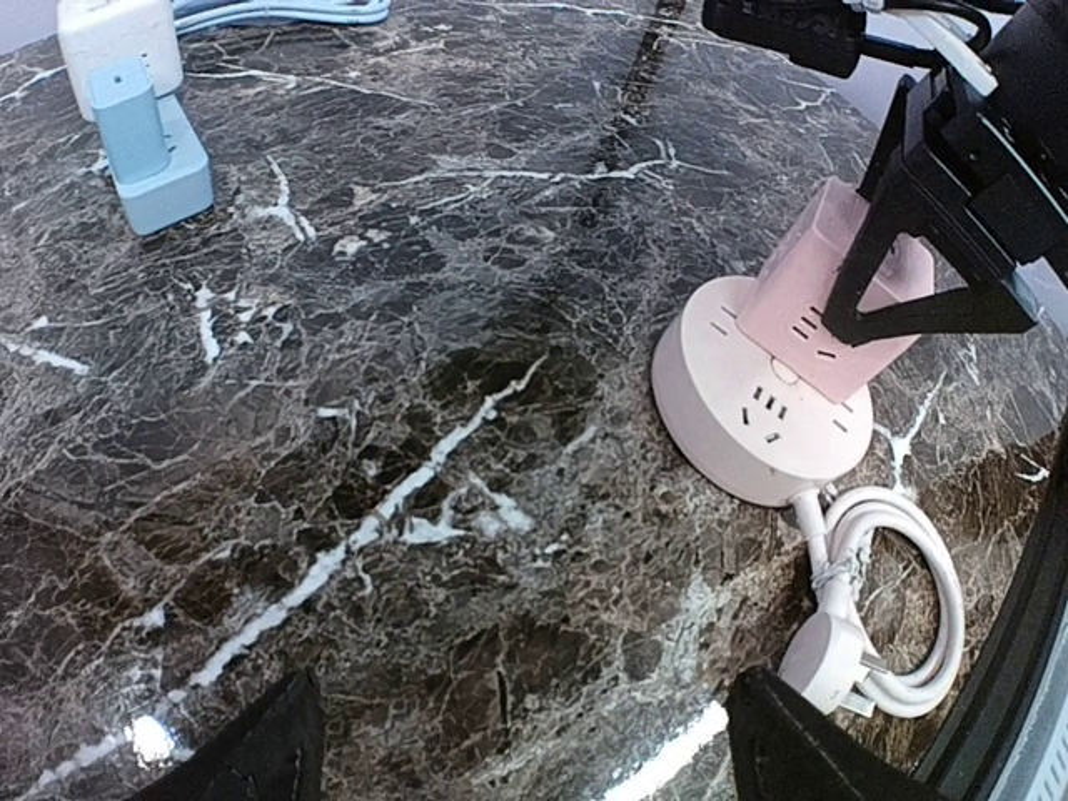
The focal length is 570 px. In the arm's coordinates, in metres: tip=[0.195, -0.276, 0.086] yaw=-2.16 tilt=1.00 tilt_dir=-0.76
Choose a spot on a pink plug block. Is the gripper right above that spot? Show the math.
Pink plug block: pixel (780, 316)
Spot straight below the gripper: (469, 712)
Gap right in the image ≈ 0.109 m
Gap up in the image ≈ 0.134 m
Image right, in the arm's axes = (cos(yaw), sin(yaw)) = (cos(-2.16), sin(-2.16)) = (-0.556, -0.831)
Image up, in the arm's axes = (-sin(yaw), cos(yaw)) = (0.831, -0.556)
Move = gap right · image right + gap up · image up = 0.109 · (-0.556, -0.831) + 0.134 · (0.831, -0.556) = (0.051, -0.165) m
New position = tip + move = (0.195, -0.276) + (0.051, -0.165) = (0.246, -0.441) m
Distance to move = √(0.051² + (-0.165)²) = 0.173 m
Lined up (within 0.02 m)? 0.173 ≥ 0.02, so no
